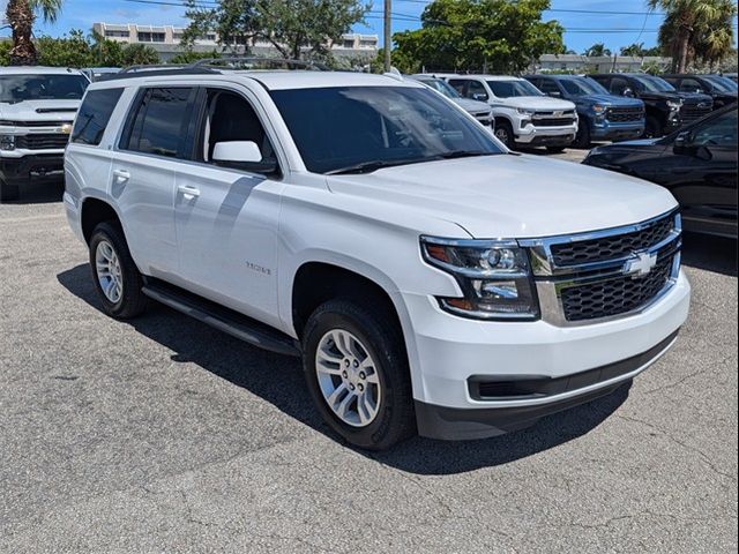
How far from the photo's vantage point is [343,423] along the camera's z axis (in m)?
3.84

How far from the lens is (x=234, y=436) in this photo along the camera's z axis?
3.99 meters

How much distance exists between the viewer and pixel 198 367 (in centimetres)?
500

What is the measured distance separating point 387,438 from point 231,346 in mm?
2130

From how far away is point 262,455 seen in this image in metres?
3.79

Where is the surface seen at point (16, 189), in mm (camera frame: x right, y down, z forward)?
(-6137, -1517, 12484)

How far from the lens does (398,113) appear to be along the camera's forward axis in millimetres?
4781

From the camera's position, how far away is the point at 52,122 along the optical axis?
1179 cm

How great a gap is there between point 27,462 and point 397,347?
6.79 feet

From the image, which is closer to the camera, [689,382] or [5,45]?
[689,382]

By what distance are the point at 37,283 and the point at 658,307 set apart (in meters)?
6.05

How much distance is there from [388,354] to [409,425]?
1.32 feet

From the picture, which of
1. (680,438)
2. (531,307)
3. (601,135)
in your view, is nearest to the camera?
(531,307)

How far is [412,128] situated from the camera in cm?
472

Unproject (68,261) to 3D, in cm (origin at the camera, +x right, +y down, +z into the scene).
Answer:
(-339, -18, 809)

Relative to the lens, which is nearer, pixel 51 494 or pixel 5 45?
pixel 51 494

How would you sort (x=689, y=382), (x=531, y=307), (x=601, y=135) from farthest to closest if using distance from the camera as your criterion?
1. (x=601, y=135)
2. (x=689, y=382)
3. (x=531, y=307)

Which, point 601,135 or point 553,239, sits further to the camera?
point 601,135

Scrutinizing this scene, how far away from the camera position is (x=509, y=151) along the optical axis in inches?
201

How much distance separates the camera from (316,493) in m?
3.42

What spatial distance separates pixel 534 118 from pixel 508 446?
555 inches

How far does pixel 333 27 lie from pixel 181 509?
94.4ft

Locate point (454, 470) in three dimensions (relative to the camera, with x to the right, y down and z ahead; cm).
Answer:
(43, 97, 360)
